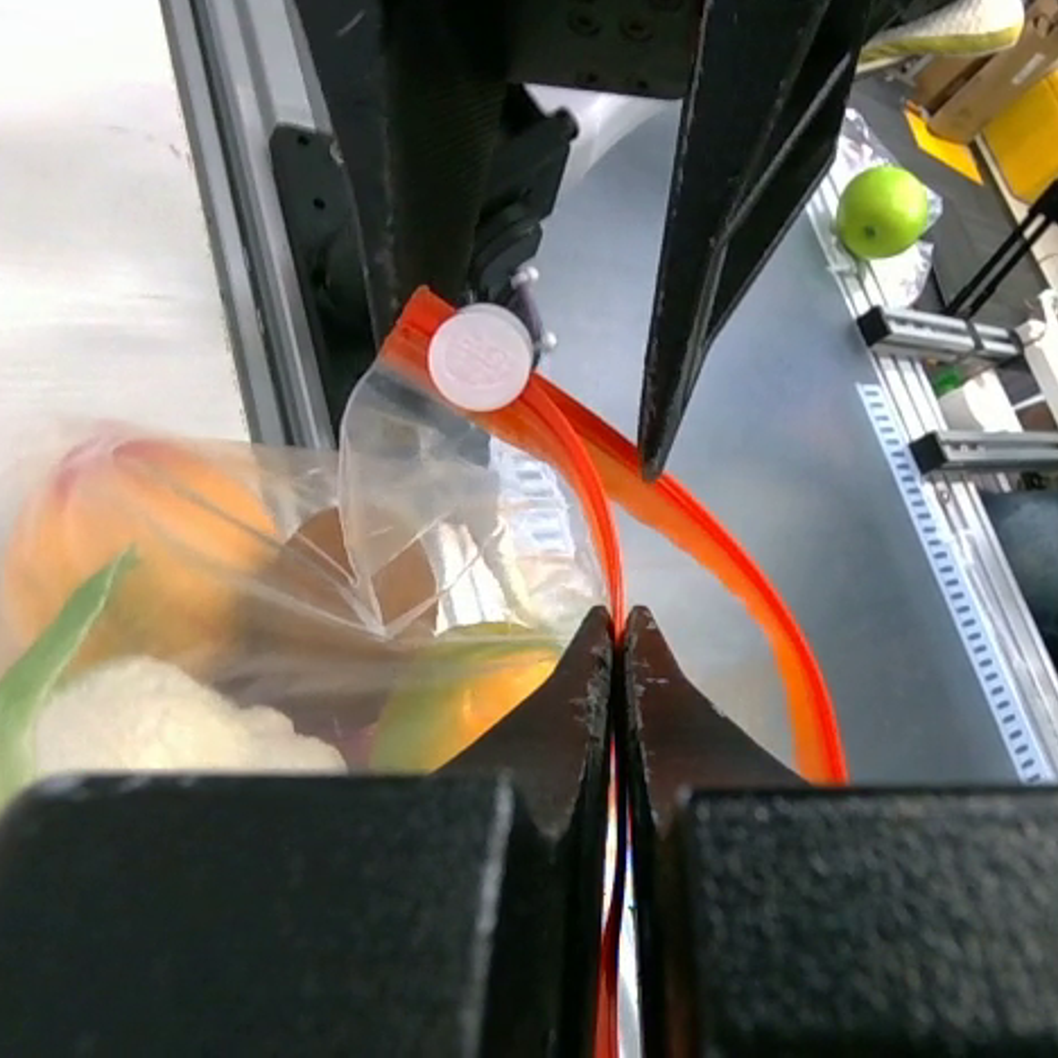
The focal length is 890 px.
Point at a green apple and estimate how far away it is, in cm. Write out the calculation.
Pixel: (882, 204)
Edge pixels: (837, 212), (928, 212)
Apparent size = 928 - 837 = 91 px
Actual size ≈ 7.9 cm
Distance = focal length · actual size / apparent size = 890 · 7.9 / 91 = 77.3 cm
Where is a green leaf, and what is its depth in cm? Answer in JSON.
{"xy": [35, 679], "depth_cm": 27.7}
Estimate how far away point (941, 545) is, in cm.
70.9
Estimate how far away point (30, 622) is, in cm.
28.8
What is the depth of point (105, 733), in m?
0.278
